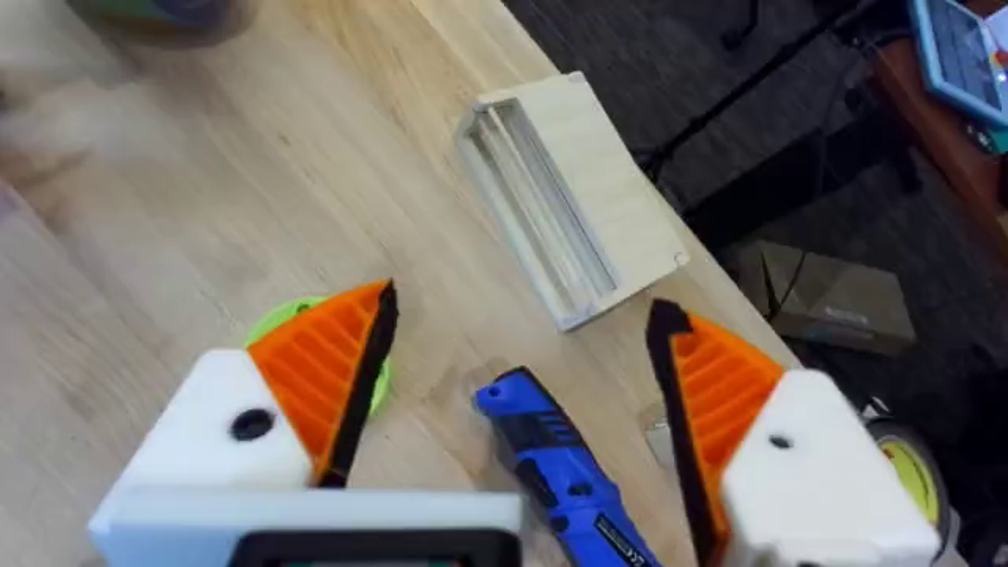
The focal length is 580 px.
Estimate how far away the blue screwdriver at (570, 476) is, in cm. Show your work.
True size ~ 4.7 cm
Edge pixels: (536, 500), (595, 460)
Size in pixels = sqrt((595 - 536)**2 + (500 - 460)**2) = 71 px
Depth = focal length * true size / size in pixels = 580 * 4.7 / 71 = 38.4 cm
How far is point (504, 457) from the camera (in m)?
0.398
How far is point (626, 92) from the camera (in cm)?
189.9
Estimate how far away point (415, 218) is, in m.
0.432
